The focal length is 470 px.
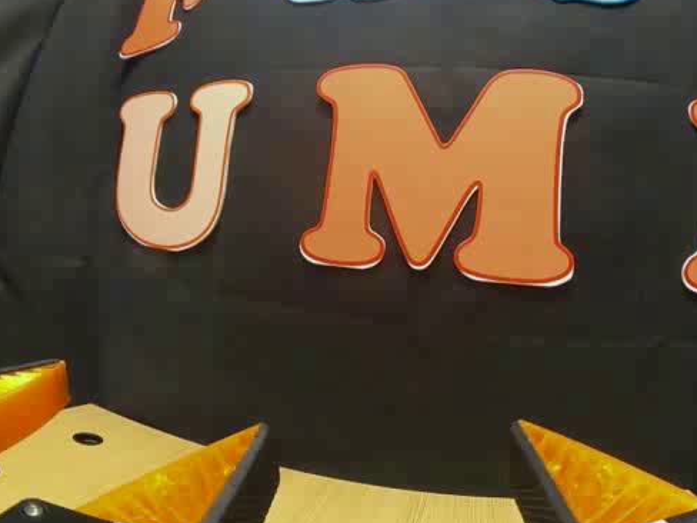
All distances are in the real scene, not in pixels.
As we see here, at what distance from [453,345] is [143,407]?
1.915ft

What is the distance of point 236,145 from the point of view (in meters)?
0.65

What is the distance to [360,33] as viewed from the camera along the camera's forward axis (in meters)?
0.59

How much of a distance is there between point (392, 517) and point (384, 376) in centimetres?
23.3

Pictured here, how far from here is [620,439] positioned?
488 millimetres

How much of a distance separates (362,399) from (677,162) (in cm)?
55.1

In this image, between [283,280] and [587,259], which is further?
[283,280]

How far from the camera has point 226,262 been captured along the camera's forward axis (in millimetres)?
666

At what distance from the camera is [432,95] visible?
547mm

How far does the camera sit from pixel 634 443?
48.0 centimetres

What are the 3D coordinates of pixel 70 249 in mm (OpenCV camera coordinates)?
(-550, -18, 777)

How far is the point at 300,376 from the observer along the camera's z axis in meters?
0.64

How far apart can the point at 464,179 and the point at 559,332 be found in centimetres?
24.6

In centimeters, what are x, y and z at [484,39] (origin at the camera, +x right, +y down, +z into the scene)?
(17.9, -33.8, 52.3)

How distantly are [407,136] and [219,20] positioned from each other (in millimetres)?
447

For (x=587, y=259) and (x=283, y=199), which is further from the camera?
(x=283, y=199)

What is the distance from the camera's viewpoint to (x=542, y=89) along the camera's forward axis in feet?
1.63

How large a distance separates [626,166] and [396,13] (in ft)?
1.32

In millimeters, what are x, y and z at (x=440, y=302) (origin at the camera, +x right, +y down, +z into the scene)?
(115, 59, 560)

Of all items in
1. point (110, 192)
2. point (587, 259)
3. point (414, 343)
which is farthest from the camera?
point (110, 192)

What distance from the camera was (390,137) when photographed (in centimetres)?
56.5

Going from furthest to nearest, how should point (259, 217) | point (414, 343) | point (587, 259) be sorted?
point (259, 217) → point (414, 343) → point (587, 259)
